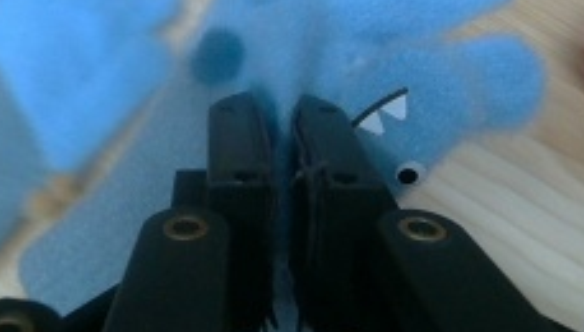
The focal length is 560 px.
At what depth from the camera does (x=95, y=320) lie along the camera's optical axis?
2.61 inches

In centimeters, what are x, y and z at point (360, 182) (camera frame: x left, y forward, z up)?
(-0.9, 7.9, -0.2)

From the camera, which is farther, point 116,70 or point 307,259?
point 116,70

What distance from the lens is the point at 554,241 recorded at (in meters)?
0.20

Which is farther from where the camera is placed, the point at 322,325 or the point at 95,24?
the point at 95,24

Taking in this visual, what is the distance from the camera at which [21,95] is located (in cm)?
18.3

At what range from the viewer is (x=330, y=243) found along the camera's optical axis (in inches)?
3.13

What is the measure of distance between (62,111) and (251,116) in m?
0.12

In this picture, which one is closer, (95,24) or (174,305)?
(174,305)

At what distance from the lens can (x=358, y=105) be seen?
0.363 feet

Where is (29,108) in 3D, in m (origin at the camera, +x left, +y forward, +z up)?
(0.092, 0.183, 0.020)

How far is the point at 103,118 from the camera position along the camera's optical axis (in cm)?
19.1

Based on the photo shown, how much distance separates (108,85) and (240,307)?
0.14 metres

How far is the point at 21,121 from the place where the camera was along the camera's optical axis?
181mm

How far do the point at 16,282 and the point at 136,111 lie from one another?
0.235 ft

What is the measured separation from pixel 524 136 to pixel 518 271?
1.90 inches

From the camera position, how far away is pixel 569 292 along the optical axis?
200 millimetres

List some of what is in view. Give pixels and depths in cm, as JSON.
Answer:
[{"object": "matching blue glove", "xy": [47, 67], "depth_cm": 18.9}]
